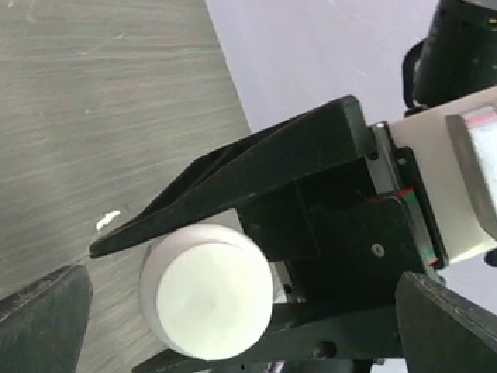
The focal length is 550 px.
> Looking at this photo, what's the depth of the white screw cap located at (207,280)?
Around 7 in.
